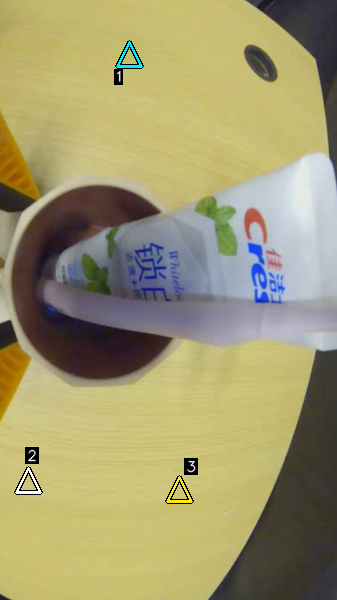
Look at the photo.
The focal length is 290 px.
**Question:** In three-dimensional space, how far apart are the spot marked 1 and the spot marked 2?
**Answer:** 13.6 inches

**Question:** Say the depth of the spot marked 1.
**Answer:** 6.3 inches

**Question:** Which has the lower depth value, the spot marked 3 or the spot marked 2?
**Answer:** the spot marked 2

